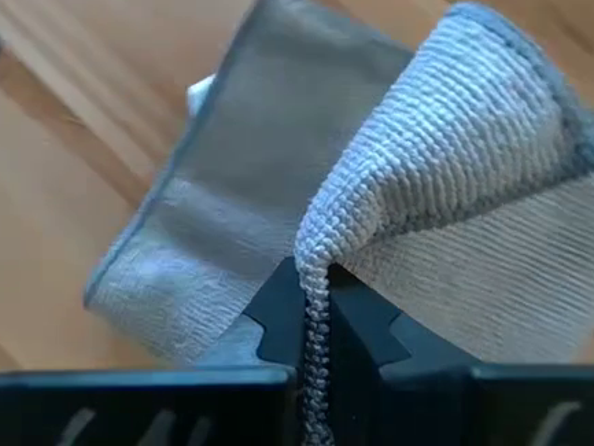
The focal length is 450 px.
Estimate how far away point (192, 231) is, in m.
0.18
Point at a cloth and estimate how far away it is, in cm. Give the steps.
Position in the image: (504, 279)
Opposite edges: (196, 117), (578, 345)
Span in the image = sqrt((578 - 196)^2 + (345 - 117)^2) = 445 px
Real span: about 16.3 cm
Distance = focal length * real span / span in the image = 450 * 16.3 / 445 = 16.5 cm
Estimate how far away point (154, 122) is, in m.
0.18
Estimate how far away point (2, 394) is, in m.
0.04
